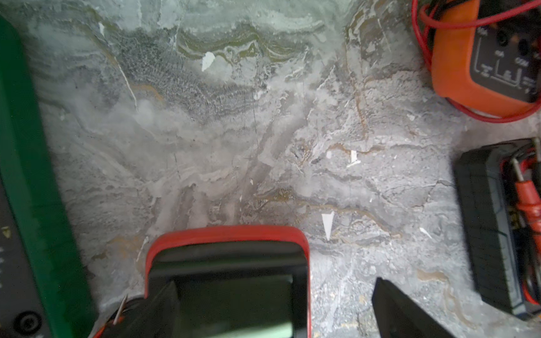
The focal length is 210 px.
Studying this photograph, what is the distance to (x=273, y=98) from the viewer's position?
143mm

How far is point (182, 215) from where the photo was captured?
130mm

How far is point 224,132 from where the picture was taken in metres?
0.136

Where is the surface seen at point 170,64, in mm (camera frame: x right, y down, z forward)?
(-62, -60, 132)

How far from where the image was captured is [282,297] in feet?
0.338

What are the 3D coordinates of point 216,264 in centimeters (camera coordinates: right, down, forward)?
(-2.5, 4.2, 10.0)

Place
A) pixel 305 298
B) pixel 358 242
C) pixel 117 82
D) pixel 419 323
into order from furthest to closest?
pixel 358 242 → pixel 117 82 → pixel 305 298 → pixel 419 323

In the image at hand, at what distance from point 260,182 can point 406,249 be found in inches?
4.83

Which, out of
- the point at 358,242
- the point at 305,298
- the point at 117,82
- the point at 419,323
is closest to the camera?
the point at 419,323

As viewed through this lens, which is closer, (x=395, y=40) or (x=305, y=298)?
(x=305, y=298)

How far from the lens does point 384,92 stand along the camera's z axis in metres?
0.158

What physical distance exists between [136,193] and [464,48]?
21.5 cm

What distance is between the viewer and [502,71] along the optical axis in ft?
0.436

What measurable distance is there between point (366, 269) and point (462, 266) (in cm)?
8.8

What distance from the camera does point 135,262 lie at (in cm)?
12.5

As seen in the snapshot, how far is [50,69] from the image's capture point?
0.121m

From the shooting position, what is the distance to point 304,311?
105mm

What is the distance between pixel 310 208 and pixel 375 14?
0.146 metres

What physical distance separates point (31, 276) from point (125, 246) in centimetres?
3.7

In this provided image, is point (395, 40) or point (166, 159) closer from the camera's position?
point (166, 159)

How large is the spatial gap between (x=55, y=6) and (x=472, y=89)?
0.837 ft

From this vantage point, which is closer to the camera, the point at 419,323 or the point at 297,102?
the point at 419,323

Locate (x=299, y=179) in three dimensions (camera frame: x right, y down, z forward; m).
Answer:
(0.020, 0.007, 0.144)
